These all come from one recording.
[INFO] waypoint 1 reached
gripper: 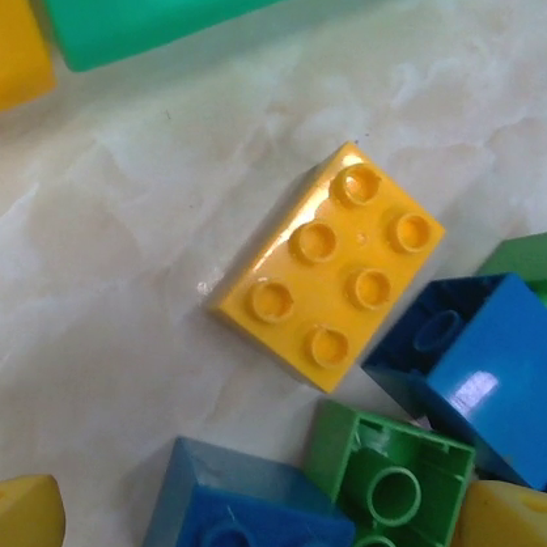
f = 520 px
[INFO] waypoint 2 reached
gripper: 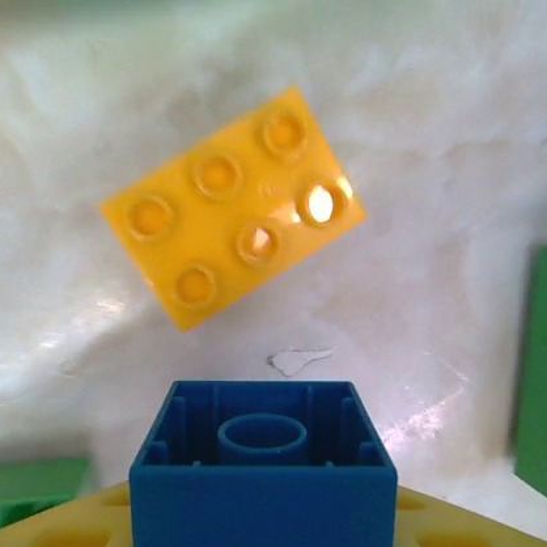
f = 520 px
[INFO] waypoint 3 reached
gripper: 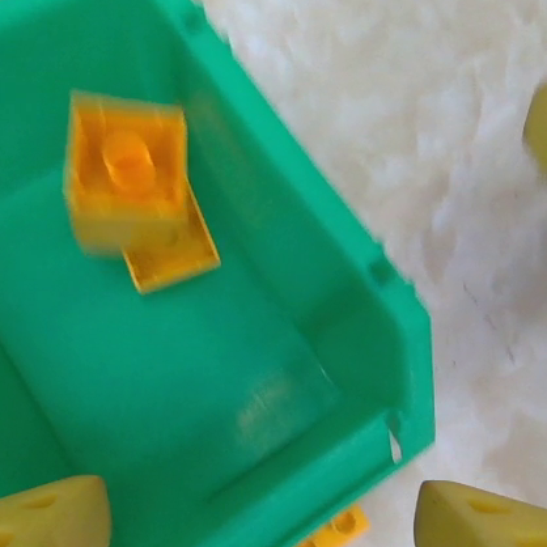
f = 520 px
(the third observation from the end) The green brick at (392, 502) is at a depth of 12 cm.
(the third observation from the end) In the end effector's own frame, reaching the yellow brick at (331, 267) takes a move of 1 cm right, 3 cm up and 4 cm forward.
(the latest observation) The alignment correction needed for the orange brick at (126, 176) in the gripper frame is 4 cm left and 4 cm up.
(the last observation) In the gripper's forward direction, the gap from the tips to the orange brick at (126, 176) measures 10 cm.
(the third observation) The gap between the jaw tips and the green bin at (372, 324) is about 7 cm.
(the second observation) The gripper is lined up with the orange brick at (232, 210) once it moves 1 cm left and 5 cm up.
